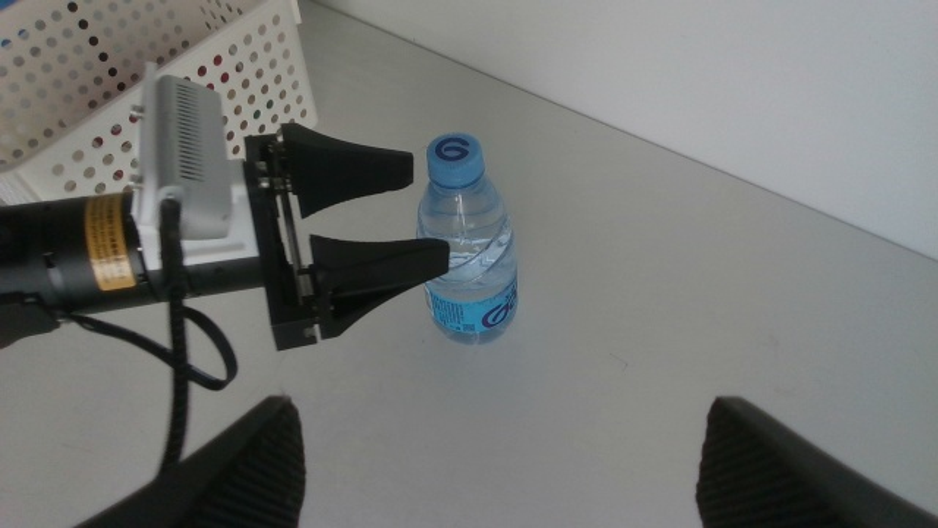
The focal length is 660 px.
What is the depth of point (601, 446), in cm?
43.4
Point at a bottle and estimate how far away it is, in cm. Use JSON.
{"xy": [463, 219], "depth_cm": 39.6}
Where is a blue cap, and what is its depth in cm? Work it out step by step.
Location: (455, 151)
Edges: (428, 160), (482, 160)
Size in the image = 482 - 428 = 54 px
Real size ≈ 3.0 cm
Distance = focal length × real size / size in the image = 660 × 3.0 / 54 = 36.7 cm
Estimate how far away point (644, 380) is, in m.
0.46
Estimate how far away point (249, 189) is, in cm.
30.4
